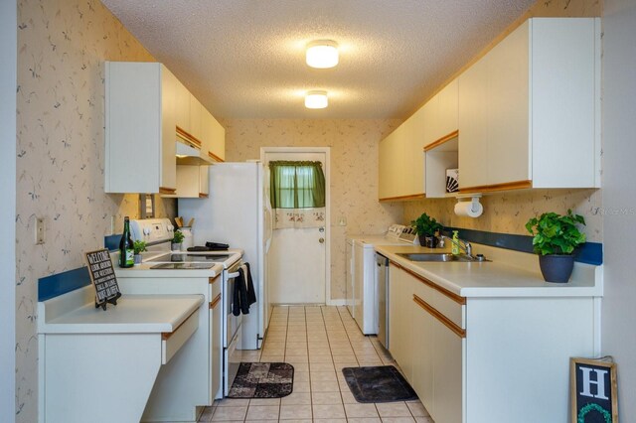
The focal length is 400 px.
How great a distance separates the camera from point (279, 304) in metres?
5.14

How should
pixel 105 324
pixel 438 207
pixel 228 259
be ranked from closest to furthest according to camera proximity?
1. pixel 105 324
2. pixel 228 259
3. pixel 438 207

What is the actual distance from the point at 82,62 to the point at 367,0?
152 cm

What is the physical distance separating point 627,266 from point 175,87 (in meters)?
2.52

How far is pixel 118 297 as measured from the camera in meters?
2.03

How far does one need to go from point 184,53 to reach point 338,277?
3212 millimetres

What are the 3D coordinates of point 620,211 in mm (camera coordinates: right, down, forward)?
(1245, 2, 1659)

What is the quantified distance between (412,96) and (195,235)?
98.6 inches

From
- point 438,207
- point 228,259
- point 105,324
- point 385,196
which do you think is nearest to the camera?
point 105,324

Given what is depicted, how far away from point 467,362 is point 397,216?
3414 millimetres

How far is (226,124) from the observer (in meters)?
5.00

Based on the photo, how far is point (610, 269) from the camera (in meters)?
1.71

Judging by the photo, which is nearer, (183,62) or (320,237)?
(183,62)

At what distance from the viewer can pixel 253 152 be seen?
16.4 feet

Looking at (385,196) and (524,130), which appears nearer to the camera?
(524,130)

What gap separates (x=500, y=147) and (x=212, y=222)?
240cm

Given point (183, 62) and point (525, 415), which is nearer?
point (525, 415)

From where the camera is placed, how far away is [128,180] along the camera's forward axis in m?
2.24

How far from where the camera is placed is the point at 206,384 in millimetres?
2271

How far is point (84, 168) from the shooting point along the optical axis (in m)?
2.04

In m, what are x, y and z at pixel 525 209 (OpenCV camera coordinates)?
(1.21, -0.01, 2.36)

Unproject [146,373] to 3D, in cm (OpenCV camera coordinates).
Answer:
(-71, 67, 166)

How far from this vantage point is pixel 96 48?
218 centimetres
